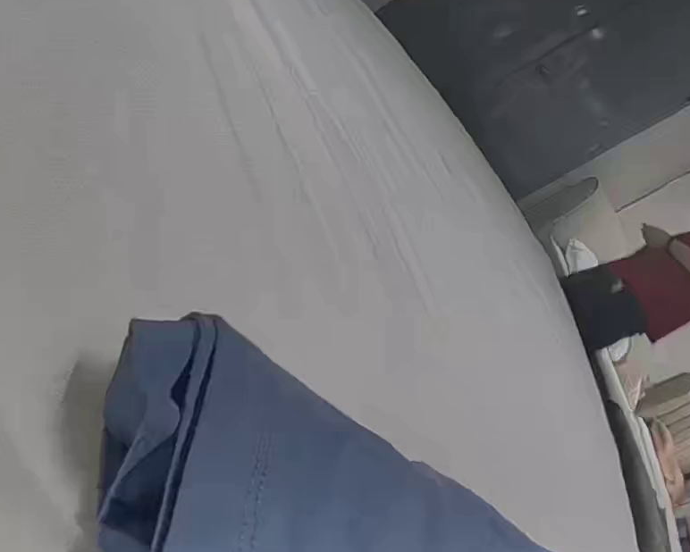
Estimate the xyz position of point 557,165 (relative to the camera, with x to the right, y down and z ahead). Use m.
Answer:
(1.327, -0.718, 3.038)

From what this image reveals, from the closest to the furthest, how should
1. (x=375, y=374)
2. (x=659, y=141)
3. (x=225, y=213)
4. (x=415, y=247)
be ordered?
(x=225, y=213) < (x=375, y=374) < (x=415, y=247) < (x=659, y=141)

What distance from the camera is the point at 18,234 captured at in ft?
0.362

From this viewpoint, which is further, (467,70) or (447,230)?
(467,70)

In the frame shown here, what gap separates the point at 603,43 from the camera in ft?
8.334

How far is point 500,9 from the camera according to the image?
2.491 m

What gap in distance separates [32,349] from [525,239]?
46.84 inches

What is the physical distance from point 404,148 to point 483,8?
8.144 feet

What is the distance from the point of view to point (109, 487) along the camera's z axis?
0.309 feet

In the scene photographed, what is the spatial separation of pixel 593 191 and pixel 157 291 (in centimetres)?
321.9

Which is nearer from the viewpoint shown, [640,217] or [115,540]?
[115,540]

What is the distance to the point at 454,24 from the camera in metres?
2.565

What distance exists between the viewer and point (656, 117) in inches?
108.62

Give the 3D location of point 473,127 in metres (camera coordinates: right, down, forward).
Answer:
(0.766, -0.886, 2.935)

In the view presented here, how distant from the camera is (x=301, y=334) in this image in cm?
19.1

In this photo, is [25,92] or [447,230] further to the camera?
[447,230]

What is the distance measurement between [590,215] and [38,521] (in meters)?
3.322

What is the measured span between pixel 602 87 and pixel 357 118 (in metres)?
2.912

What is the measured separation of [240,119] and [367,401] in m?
0.147

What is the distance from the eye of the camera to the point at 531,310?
2.381ft

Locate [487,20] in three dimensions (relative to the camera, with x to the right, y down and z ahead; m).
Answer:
(0.800, -1.387, 2.541)

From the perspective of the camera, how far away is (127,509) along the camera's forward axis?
89 mm

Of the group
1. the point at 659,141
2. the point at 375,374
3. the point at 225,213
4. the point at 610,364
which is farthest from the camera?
the point at 659,141
